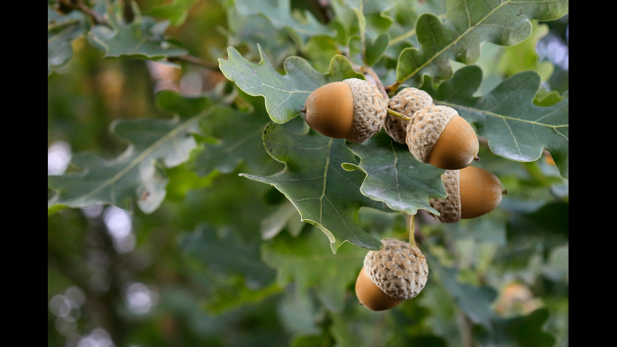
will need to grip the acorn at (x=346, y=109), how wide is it 0.7 inches
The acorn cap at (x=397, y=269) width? 0.8 inches
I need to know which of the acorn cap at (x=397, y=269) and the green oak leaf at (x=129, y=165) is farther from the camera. The green oak leaf
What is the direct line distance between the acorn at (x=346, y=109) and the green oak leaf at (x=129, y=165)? 5.1 inches
